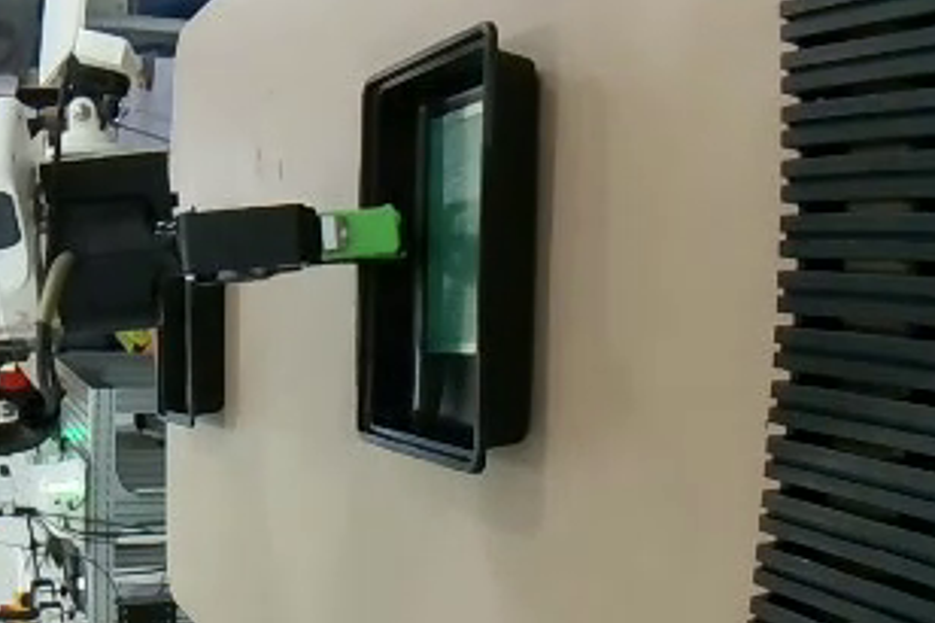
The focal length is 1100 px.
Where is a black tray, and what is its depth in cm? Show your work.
Position in the image: (450, 117)
Edge pixels: (447, 41), (447, 463)
Apparent size = 463 - 41 = 422 px
Actual size ≈ 19.2 cm
Depth = focal length * actual size / apparent size = 1100 * 19.2 / 422 = 50.0 cm
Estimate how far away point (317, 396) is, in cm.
71.6
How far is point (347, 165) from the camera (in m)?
0.660
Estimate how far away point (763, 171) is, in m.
0.323
